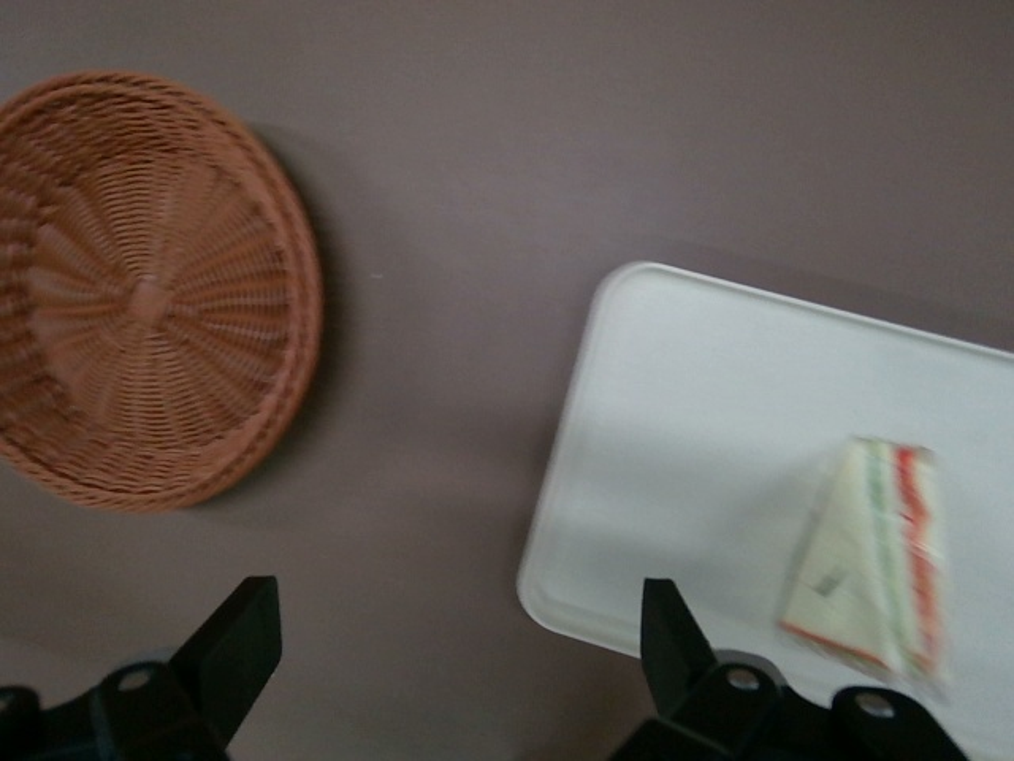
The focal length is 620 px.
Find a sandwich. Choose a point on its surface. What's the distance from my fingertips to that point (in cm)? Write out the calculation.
Where the fingertips would meet: pixel (465, 585), depth ≈ 16.3 cm
Sandwich: pixel (873, 557), depth ≈ 40.2 cm
Forward = object depth - fingertip depth = 40.2 - 16.3 = 23.9 cm
Right of the fingertips ≈ 25.1 cm
Down from the fingertips ≈ 5.9 cm
Distance = sqrt(forward^2 + right^2 + down^2) = sqrt(23.9^2 + 25.1^2 + 5.9^2) = 35.2 cm
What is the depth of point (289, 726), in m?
0.488
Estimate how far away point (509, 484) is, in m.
0.436
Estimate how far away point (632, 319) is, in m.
0.407
